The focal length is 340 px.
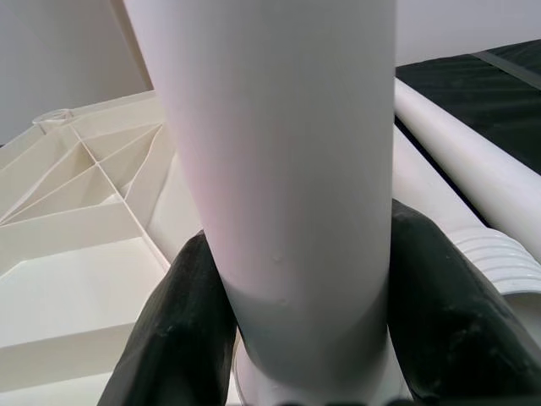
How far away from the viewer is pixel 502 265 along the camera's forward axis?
12.9 centimetres

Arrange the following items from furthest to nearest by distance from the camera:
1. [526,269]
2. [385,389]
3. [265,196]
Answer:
[526,269], [385,389], [265,196]

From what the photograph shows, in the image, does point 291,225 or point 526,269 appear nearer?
point 291,225

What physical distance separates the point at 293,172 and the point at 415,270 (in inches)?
1.15

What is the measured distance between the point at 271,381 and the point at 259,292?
0.027 meters

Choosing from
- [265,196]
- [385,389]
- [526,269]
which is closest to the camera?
[265,196]

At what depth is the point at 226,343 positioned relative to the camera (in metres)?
0.068

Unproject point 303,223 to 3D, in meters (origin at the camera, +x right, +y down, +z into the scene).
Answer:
(0.005, 0.004, 0.053)

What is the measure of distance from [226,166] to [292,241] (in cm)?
1.6

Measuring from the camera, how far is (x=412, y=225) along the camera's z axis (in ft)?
0.223

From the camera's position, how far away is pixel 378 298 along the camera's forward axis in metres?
0.064

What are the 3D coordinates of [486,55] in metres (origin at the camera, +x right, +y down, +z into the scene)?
(0.332, -0.222, 0.525)

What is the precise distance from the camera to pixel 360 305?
0.203ft

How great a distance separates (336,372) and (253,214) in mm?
38

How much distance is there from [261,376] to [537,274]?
4.33 inches

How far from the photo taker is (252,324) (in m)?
0.066

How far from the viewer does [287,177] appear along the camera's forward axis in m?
0.051

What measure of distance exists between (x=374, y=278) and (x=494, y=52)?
0.619m

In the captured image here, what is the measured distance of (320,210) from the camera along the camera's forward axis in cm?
5.3

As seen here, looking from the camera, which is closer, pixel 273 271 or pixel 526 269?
pixel 273 271

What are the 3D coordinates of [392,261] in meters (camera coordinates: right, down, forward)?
(0.023, 0.012, 0.066)

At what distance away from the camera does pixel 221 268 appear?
0.062 m
